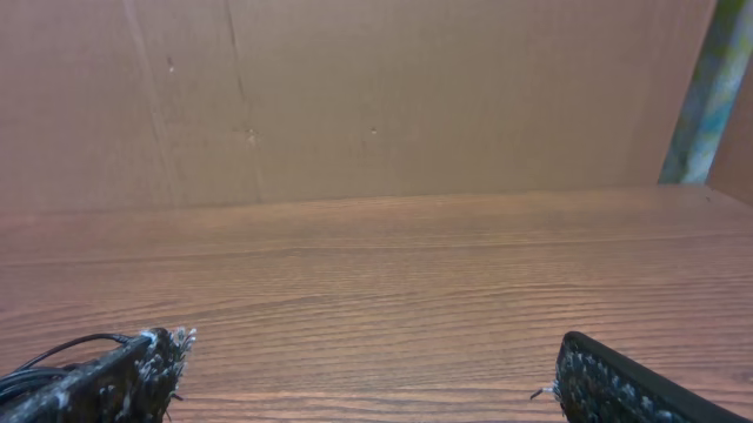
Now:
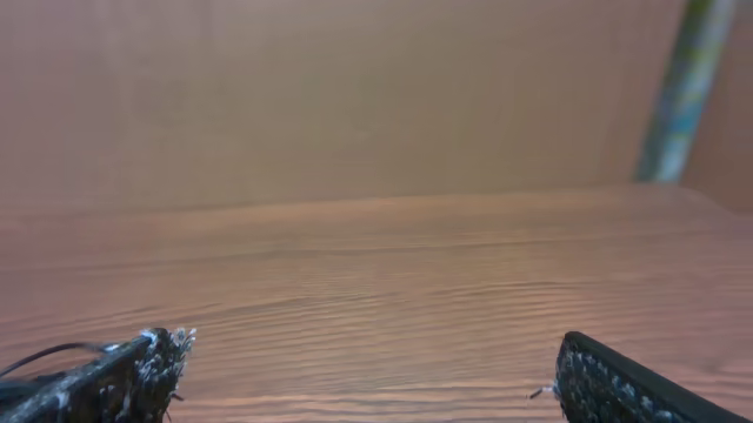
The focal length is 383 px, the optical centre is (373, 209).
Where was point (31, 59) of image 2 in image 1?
[60, 58]
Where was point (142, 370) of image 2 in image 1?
on the gripper
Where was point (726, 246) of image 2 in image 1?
out of view
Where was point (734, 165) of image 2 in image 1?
out of view
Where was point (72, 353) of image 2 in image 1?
[96, 344]
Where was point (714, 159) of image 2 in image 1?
[746, 160]
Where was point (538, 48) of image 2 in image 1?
[561, 46]
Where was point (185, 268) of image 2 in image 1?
[204, 263]
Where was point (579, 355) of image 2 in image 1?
on the gripper
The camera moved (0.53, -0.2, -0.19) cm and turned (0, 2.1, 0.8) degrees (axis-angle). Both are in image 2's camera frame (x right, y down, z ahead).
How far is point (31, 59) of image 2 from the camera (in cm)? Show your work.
Match in image 1: (60, 58)
Lens distortion: small
Without the rotation = (60, 58) rotated by (0, -2.1, -0.8) degrees = (34, 58)
Parallax in x = 34 - 31 = 3 px, too small to triangulate
Depth ~ 53.1 cm
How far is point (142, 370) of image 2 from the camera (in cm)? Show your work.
Match in image 1: it moves with the camera, so can't triangulate
Depth ~ 7.8 cm
